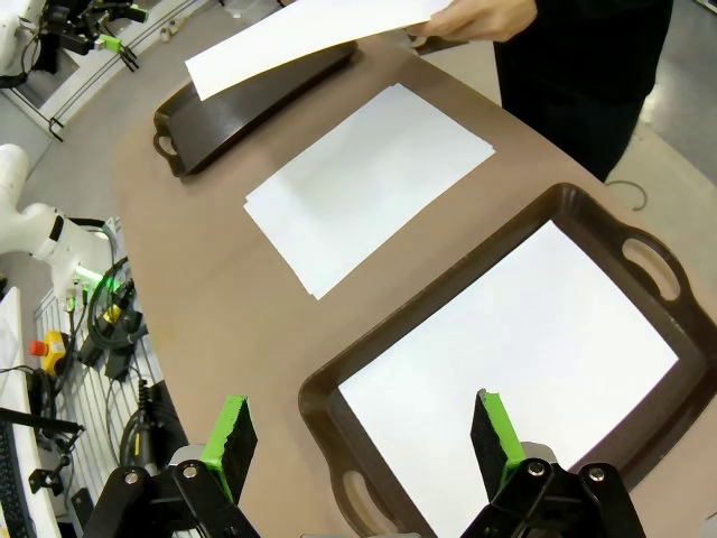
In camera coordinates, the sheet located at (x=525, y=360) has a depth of 374 millimetres.
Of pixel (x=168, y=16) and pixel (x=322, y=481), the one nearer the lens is pixel (x=322, y=481).
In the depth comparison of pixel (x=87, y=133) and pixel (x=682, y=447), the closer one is pixel (x=682, y=447).
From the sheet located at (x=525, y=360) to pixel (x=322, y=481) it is 243 millimetres.
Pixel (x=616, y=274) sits 376 millimetres from the camera.
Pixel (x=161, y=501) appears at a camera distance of 82 millimetres.
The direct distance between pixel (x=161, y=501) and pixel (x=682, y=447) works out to 431 millimetres.
